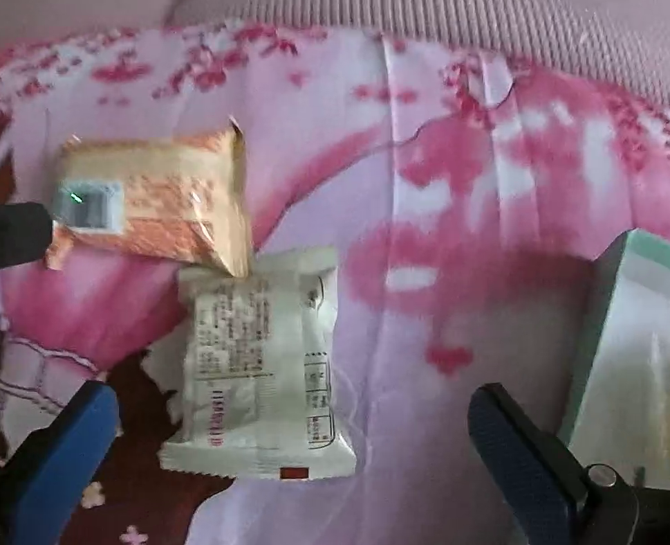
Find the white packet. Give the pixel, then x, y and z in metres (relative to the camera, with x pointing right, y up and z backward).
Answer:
(261, 368), at (-0.024, -0.032, -0.136)

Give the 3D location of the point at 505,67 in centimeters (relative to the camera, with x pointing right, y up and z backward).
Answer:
(9.7, 11.0, -20.2)

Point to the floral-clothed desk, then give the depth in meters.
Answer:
(420, 465), 0.138 meters

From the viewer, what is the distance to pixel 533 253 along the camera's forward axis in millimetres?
161

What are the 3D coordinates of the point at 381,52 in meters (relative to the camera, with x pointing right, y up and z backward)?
(0.028, 0.118, -0.208)

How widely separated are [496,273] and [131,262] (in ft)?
0.505

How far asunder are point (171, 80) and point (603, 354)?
0.255 metres

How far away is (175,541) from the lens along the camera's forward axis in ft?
0.427

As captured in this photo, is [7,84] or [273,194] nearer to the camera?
[273,194]

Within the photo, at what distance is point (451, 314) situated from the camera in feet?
0.513

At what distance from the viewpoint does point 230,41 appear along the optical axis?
223 mm

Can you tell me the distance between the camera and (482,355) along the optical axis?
0.492ft

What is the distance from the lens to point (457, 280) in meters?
0.160

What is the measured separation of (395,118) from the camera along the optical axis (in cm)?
18.8

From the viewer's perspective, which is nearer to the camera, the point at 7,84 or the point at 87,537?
the point at 87,537

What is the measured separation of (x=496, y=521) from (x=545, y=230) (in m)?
0.116

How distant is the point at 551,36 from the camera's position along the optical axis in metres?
0.217

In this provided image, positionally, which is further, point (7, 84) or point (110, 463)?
point (7, 84)

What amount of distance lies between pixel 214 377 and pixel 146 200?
0.231 ft
